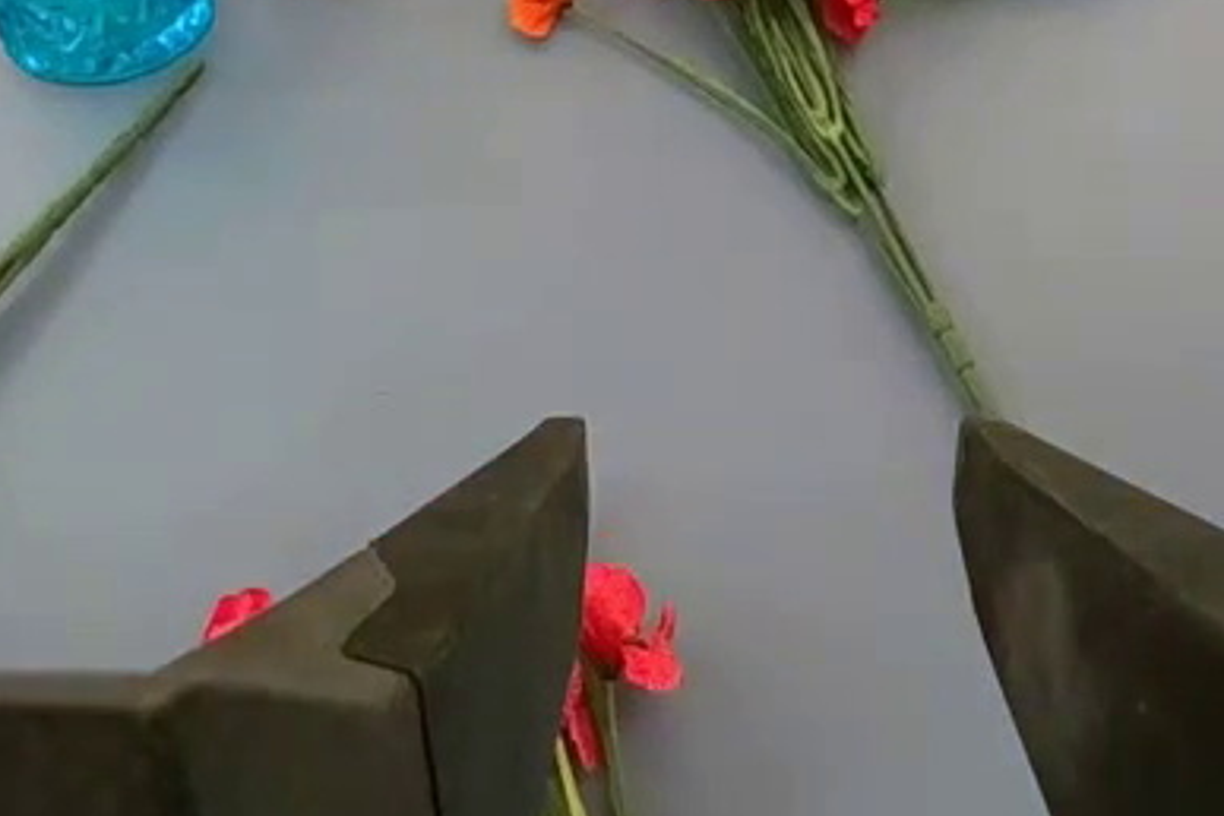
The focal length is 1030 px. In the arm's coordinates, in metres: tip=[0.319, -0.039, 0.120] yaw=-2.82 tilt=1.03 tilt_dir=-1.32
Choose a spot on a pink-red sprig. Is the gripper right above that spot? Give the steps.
Pink-red sprig: at (615, 630)
Where the gripper would land: (661, 761)
Error right in the picture ~ -0.011 m
Error up in the picture ~ 0.020 m
Picture right, in the arm's axes = (cos(yaw), sin(yaw)) = (cos(-2.82), sin(-2.82)) = (-0.949, -0.316)
Picture up, in the arm's axes = (-sin(yaw), cos(yaw)) = (0.316, -0.949)
Move = error right * picture right + error up * picture up = -0.011 * (-0.949, -0.316) + 0.020 * (0.316, -0.949) = (0.017, -0.016) m
Goal = tip + move = (0.319, -0.039) + (0.017, -0.016) = (0.336, -0.055) m
Distance to move = sqrt(0.017**2 + (-0.016)**2) = 0.023 m
Lined up (within 0.02 m)? 0.023 >= 0.02, so no
